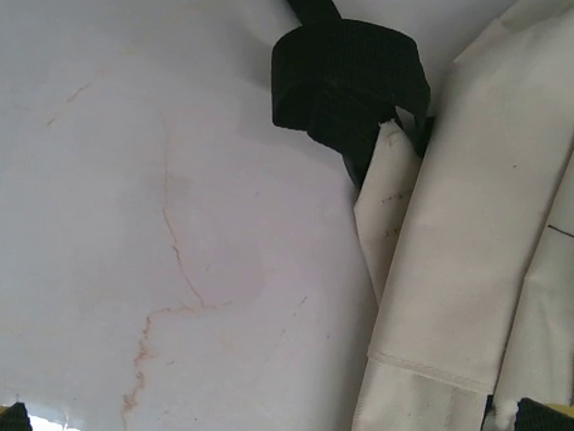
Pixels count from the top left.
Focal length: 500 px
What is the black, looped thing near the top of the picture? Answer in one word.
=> Strap
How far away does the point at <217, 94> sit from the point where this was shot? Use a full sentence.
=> The picture puts the point at <217, 94> at a depth of 22 cm.
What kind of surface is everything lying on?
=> A shiny white surface with brownish veins
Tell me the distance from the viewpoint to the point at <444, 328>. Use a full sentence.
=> The point at <444, 328> lies at roughly 21 cm from the camera.
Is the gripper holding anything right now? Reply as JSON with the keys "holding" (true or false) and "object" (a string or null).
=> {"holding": false, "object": null}
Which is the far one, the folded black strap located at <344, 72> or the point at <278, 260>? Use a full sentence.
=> Of the folded black strap located at <344, 72> and the point at <278, 260>, the one farther from the camera is the point at <278, 260>.
